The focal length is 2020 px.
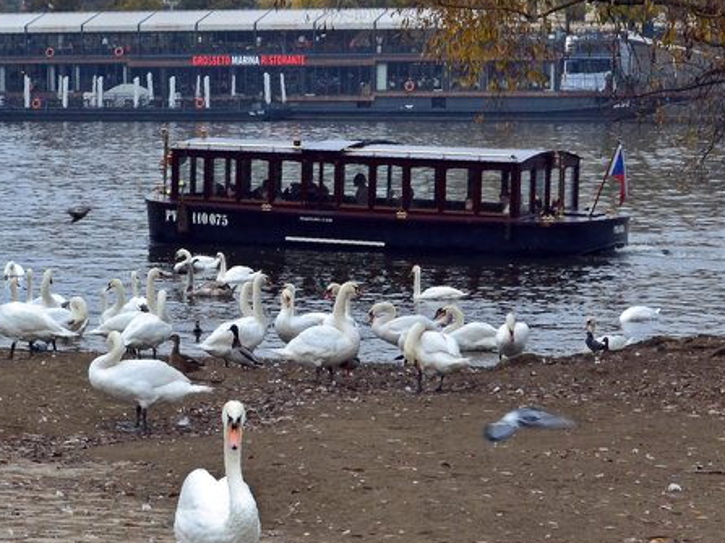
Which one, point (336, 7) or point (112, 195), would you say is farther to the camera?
point (112, 195)

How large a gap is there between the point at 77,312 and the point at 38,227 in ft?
96.0

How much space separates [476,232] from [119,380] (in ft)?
101

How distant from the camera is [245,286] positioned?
24.7m

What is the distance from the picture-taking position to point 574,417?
51.0ft

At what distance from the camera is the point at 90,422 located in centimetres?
1619

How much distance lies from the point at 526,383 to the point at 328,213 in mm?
29080

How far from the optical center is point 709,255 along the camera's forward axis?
150ft

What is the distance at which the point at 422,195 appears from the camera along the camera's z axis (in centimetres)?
5891

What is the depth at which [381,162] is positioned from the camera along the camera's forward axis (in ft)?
156

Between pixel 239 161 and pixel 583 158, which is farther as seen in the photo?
pixel 583 158

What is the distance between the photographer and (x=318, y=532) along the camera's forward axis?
11843 mm

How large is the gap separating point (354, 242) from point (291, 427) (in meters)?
31.4

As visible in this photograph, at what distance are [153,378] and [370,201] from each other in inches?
1251

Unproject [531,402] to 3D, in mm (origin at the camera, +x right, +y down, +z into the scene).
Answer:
(1368, 1074, 16690)

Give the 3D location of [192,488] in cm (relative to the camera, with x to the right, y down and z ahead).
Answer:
(-82, 104, 967)

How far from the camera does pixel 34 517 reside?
38.9 feet

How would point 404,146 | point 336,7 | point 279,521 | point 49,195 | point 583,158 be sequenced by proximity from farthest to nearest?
1. point 583,158
2. point 49,195
3. point 404,146
4. point 336,7
5. point 279,521

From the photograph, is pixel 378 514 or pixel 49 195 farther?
pixel 49 195

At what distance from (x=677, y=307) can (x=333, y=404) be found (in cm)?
2083

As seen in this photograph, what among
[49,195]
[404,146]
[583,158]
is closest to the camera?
[404,146]

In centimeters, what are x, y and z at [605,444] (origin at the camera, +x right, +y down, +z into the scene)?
(170, 122, 1444)

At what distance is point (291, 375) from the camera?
19.9 m
